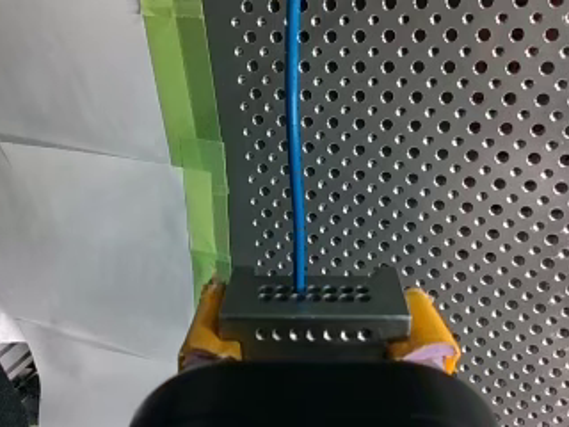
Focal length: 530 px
(1) Let me know the depth of the point at column 559, row 289. Report lengths in inches. No need to be exact. Tell me briefly.
Solution: Close to 16 in.
(2) Let me know the depth of the point at column 192, row 141. Report lengths in inches. No need to be exact. Tell me briefly.
Solution: Close to 18 in.
(3) Let me know the depth of the point at column 352, row 232. Report lengths in inches. No need to be exact. Tell me briefly.
Solution: Close to 17 in.
(4) Let me know the depth of the point at column 283, row 130. Report lengths in inches. No need to be exact. Tell me briefly.
Solution: Close to 16 in.
(5) Let me know the depth of the point at column 370, row 253. Report lengths in inches. No need to be exact. Tell me briefly.
Solution: Close to 17 in.
(6) Let me know the depth of the point at column 123, row 141. Report lengths in inches. No need to be exact. Tell me briefly.
Solution: Close to 19 in.
